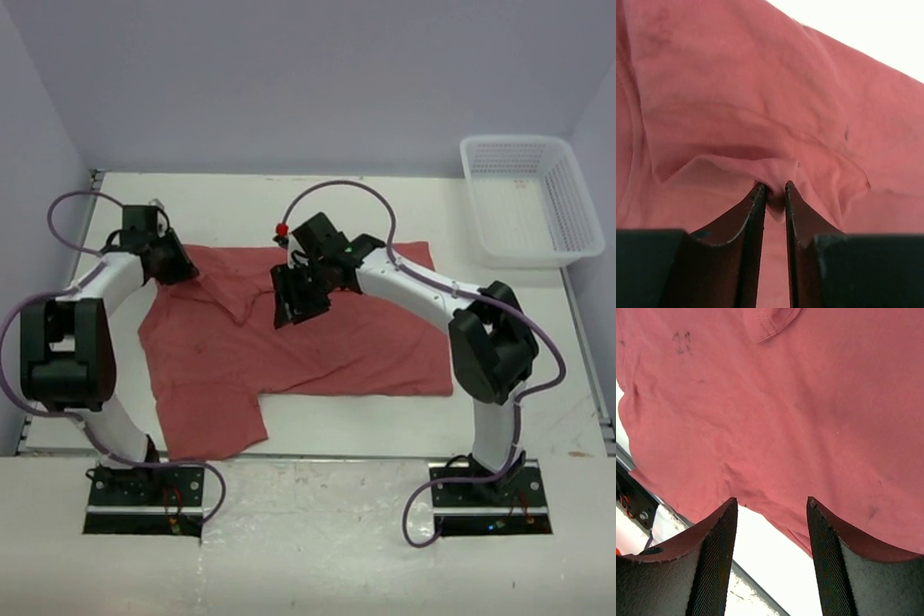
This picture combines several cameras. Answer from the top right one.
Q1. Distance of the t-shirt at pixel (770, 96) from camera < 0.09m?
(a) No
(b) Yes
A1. (a) No

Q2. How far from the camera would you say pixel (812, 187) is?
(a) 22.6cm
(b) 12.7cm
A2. (a) 22.6cm

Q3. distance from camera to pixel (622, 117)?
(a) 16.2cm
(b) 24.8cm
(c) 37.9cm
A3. (a) 16.2cm

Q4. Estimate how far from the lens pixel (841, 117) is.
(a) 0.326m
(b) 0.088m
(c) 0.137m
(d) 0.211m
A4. (d) 0.211m

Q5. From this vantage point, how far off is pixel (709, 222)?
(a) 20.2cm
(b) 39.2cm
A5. (a) 20.2cm

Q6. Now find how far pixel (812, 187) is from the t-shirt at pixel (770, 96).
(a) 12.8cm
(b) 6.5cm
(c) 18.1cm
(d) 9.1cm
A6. (d) 9.1cm

